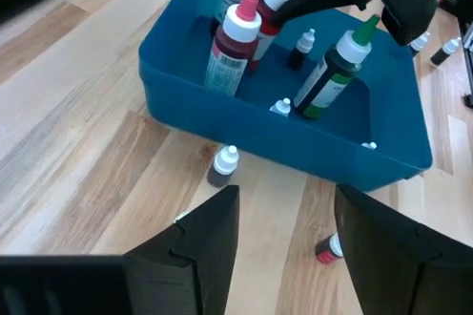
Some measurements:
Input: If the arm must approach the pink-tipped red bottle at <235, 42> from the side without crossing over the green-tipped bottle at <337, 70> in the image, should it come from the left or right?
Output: left
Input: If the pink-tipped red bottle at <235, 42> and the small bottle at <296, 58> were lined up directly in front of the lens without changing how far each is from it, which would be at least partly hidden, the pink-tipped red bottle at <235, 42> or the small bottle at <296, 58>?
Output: the small bottle
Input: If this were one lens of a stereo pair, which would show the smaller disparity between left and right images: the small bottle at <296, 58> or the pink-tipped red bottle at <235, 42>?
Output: the small bottle
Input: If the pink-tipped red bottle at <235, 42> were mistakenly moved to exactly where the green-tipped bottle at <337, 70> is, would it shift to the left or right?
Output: right
